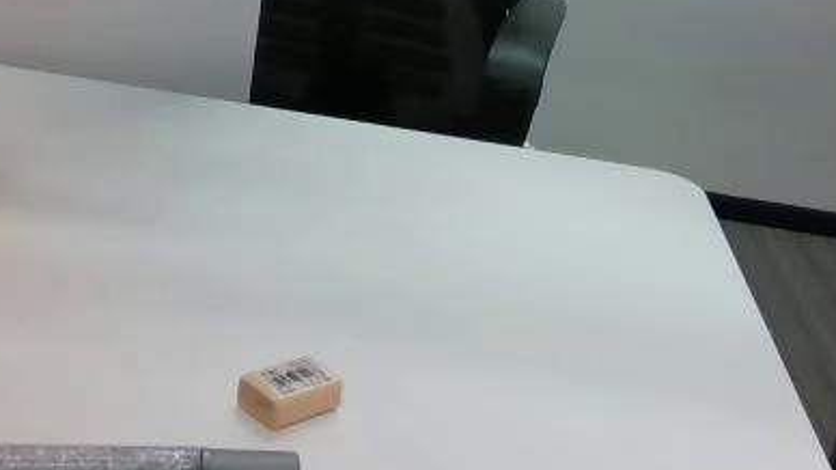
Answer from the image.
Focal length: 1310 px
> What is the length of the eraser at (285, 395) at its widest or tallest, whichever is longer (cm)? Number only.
3.7
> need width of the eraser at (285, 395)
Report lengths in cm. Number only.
2.1
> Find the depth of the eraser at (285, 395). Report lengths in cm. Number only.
46.1
